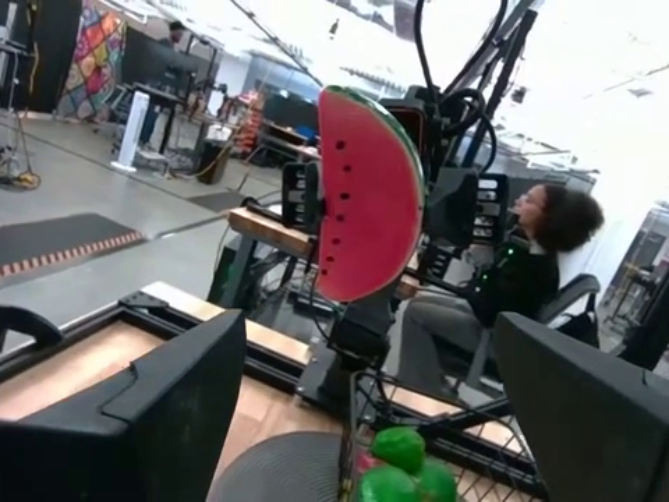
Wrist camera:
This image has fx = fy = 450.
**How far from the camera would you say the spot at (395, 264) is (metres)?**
I'd say 0.309 metres.

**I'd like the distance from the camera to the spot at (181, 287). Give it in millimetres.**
About 2968 millimetres from the camera.

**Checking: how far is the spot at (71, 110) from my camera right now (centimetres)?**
Looks like 541.7 centimetres.

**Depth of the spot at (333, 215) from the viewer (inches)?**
Its depth is about 12.5 inches.

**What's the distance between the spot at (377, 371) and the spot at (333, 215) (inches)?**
~16.6 inches

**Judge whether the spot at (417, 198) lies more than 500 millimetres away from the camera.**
no

